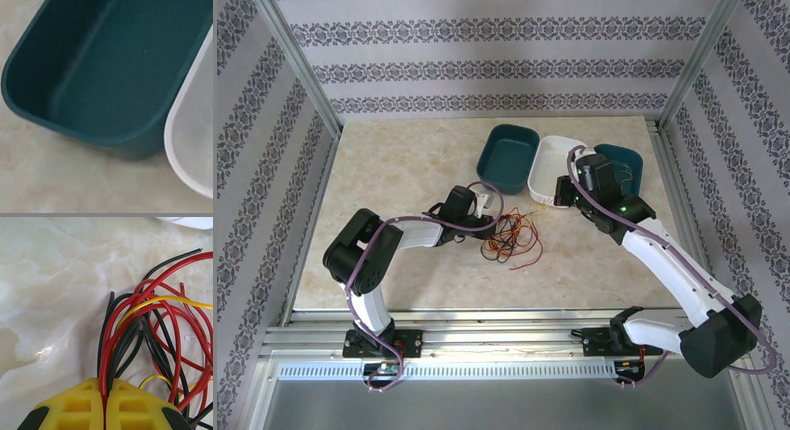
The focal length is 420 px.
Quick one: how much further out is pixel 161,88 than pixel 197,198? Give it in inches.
2.3

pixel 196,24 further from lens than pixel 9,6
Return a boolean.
false

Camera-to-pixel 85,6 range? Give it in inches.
17.5

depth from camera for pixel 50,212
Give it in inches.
14.9

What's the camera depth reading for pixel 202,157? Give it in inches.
13.4

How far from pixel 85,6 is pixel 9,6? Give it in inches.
5.2

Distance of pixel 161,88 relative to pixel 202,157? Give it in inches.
3.3

